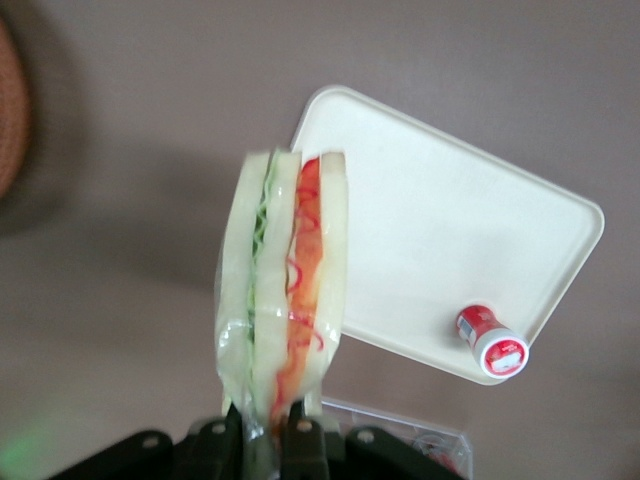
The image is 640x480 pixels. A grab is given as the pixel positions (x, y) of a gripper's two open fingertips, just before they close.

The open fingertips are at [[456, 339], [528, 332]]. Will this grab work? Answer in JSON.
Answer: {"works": true}

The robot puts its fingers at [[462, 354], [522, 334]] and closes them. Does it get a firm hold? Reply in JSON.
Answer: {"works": true}

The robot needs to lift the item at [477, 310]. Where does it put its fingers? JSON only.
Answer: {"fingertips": [[466, 362], [520, 324]]}

